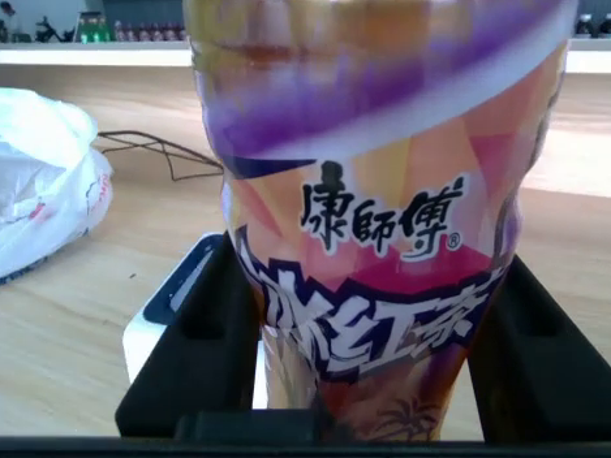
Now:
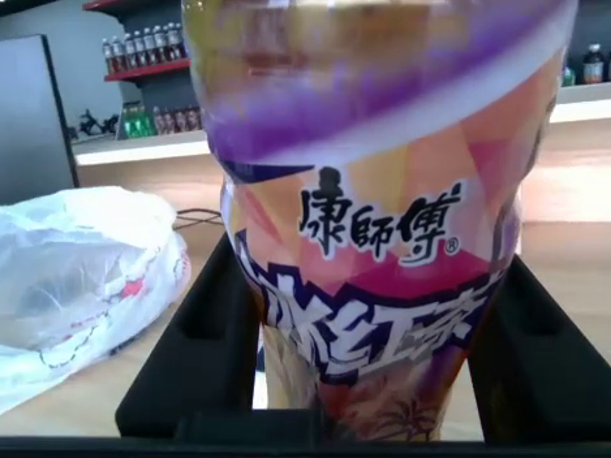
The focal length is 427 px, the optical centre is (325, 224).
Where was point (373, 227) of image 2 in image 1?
moved
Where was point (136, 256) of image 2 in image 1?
[54, 177]
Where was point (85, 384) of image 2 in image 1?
out of view
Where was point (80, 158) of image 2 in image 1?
out of view
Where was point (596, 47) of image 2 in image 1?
[587, 18]
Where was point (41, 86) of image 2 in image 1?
out of view
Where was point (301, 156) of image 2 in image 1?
moved
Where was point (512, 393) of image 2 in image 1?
on the gripper
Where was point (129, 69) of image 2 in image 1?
out of view
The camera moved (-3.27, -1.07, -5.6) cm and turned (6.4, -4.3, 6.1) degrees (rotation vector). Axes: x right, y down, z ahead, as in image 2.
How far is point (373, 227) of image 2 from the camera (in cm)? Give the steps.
Match in image 1: it moved, so can't triangulate
Depth by eye: about 6.7 cm
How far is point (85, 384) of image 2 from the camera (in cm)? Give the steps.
Match in image 1: out of view, so can't triangulate
Depth by eye: about 43.4 cm
